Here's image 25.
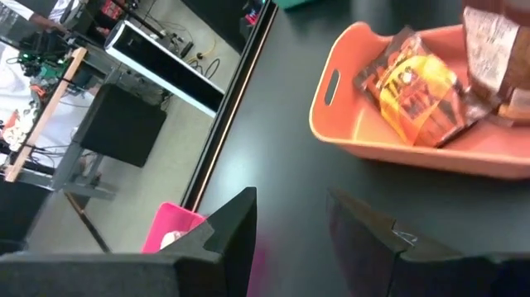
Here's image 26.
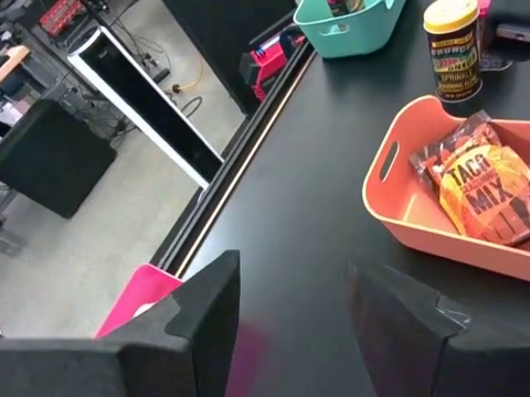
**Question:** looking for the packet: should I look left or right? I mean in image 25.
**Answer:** right

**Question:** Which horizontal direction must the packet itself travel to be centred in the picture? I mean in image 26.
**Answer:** left

